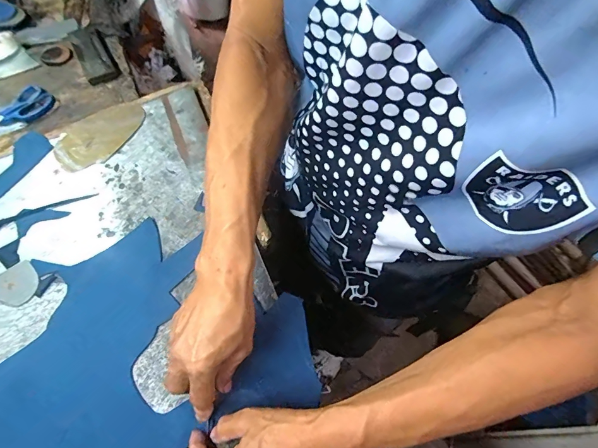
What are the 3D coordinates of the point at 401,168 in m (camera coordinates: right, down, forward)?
(0.077, -0.042, 0.273)

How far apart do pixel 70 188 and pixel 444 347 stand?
52.0 cm

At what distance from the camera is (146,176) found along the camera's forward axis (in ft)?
1.672

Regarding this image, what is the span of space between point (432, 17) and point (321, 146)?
16.4 centimetres

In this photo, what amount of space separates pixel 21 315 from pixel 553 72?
22.04 inches

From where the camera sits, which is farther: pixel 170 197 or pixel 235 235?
pixel 170 197

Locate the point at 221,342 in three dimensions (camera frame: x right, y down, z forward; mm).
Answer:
(-69, 106, 318)

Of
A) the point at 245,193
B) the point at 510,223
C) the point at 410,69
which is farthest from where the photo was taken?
the point at 245,193

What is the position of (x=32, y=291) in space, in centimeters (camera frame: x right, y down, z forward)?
(-33.7, 8.6, 44.2)

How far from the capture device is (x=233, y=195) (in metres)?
0.333

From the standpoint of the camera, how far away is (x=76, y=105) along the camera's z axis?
0.608 metres

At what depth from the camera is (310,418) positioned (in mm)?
310

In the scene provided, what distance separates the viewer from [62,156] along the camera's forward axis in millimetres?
525

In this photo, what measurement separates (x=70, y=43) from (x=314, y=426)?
31.25 inches

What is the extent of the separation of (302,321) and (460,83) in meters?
0.310

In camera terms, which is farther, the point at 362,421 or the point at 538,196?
the point at 362,421

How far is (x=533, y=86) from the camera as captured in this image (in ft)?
0.591

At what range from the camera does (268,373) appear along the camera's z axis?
15.89 inches

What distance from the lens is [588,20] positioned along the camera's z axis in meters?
0.153

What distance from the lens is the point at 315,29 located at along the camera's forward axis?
10.44 inches

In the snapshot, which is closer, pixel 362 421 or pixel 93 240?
pixel 362 421

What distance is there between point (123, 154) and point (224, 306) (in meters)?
0.333

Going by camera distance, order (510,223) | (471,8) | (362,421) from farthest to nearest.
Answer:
(362,421) → (510,223) → (471,8)
